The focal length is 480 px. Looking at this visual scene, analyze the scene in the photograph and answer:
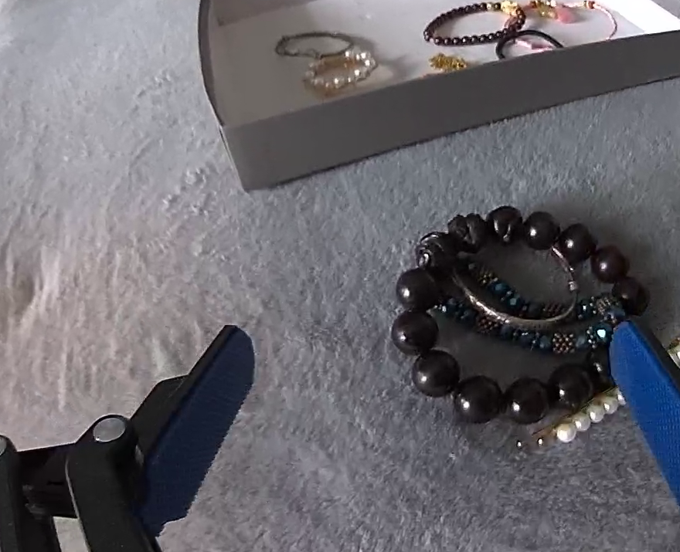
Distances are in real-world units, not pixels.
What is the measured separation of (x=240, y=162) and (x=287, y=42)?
0.134m

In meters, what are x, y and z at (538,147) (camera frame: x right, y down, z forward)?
(0.090, -0.058, 0.197)

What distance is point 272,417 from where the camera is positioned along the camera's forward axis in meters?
0.144

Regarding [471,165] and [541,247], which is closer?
[541,247]

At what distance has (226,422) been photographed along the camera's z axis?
0.102 metres

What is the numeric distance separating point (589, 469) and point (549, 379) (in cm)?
3.2

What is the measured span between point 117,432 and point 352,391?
8.2cm

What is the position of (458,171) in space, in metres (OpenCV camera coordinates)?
(0.050, -0.044, 0.194)

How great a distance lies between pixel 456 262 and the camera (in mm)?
161

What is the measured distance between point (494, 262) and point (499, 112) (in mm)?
84

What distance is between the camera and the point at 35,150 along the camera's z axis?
241 mm

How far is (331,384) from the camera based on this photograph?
14.9 centimetres

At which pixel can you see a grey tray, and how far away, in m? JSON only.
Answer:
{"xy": [433, 118], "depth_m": 0.195}

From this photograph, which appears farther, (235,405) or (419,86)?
(419,86)

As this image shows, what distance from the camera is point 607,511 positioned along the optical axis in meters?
0.110

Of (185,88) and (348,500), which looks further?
(185,88)

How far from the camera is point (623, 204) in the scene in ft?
0.563

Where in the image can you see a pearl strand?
(580,419)

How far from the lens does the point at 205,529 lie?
0.125 meters
